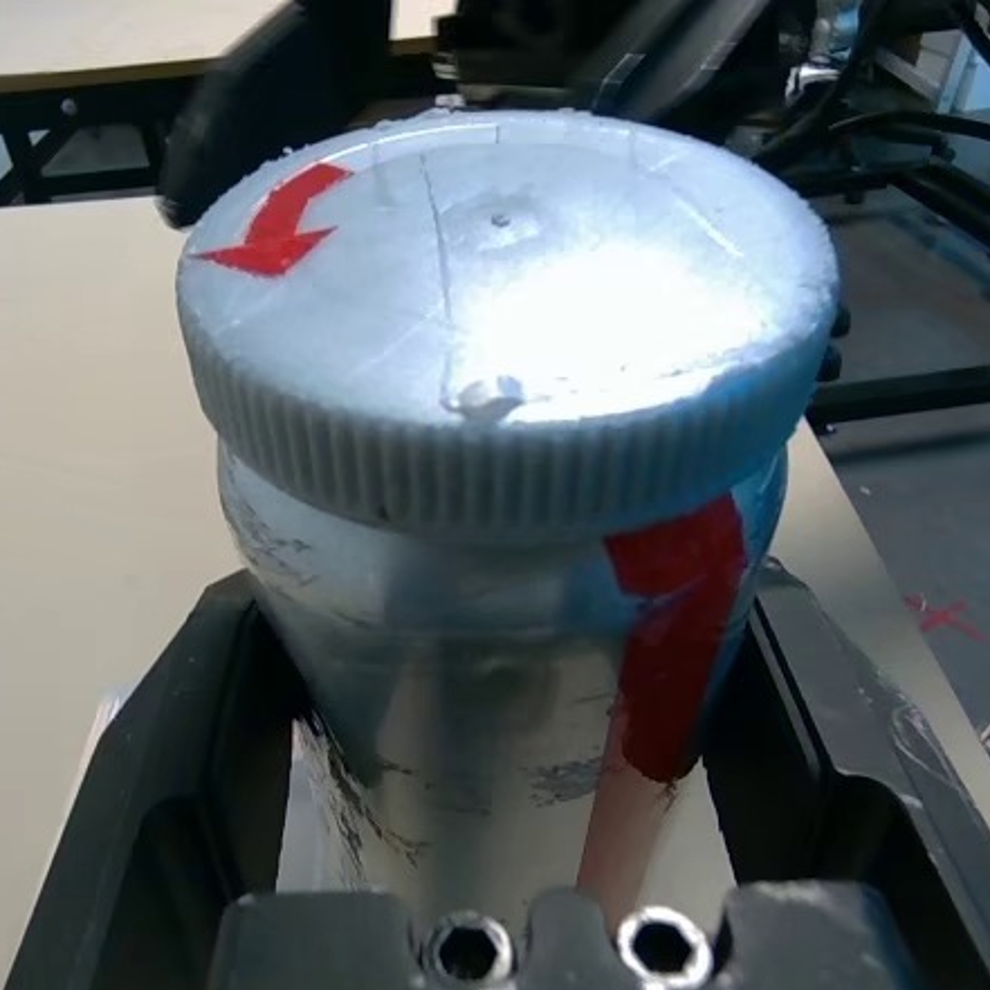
**Question:** Does the cap stretch wider than 10 centimeters?
**Answer:** No.

**Question:** How far away from the viewer does the cap sit? Use a full sentence.
**Answer:** The z-distance from the camera to the cap is 7.3 centimeters.

